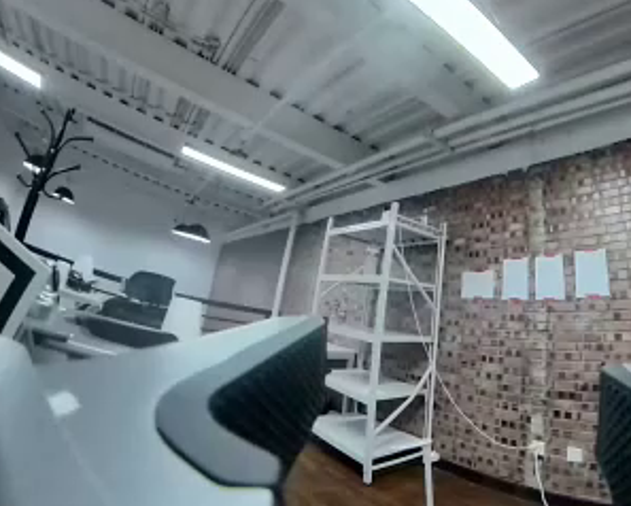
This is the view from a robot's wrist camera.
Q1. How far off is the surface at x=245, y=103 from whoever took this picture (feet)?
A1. That's 9.7 ft.

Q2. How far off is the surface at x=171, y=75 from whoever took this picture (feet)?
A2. That's 8.7 ft.

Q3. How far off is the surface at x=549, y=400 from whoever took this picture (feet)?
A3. That's 5.3 ft.

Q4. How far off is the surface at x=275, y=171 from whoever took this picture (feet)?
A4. That's 16.9 ft.

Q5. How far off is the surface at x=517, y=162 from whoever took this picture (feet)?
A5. That's 6.9 ft.

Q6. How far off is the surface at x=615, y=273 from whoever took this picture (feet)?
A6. That's 4.4 ft.

